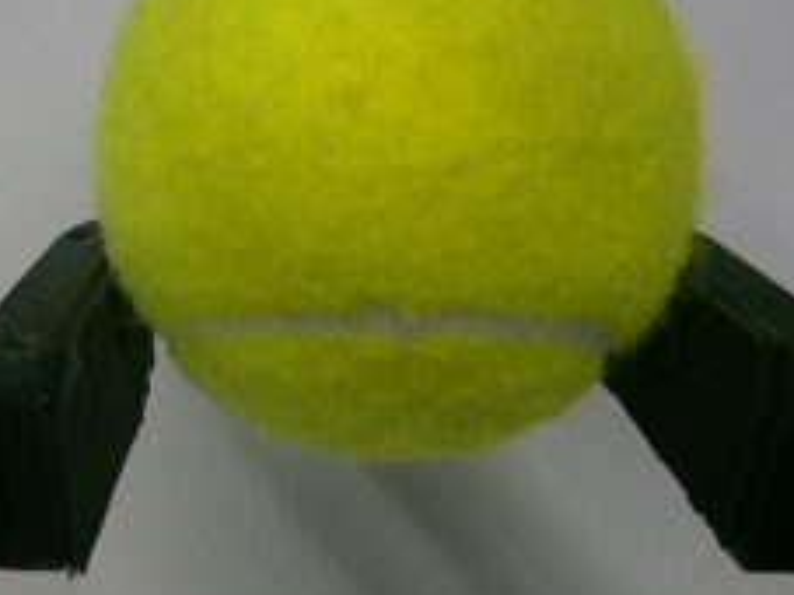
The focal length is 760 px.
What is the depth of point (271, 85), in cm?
6.1
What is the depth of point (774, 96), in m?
0.183
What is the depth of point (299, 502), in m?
0.153
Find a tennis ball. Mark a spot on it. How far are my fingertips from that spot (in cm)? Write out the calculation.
Where the fingertips would meet: pixel (373, 278), depth ≈ 11.2 cm
Tennis ball: pixel (400, 127), depth ≈ 5.9 cm
Ahead = object depth - fingertip depth = 5.9 - 11.2 = -5.3 cm
Right of the fingertips ≈ -0.2 cm
Down from the fingertips ≈ -1.6 cm
Distance = √(ahead² + right² + down²) = √((-5.3)² + (-0.2)² + (-1.6)²) = 5.5 cm
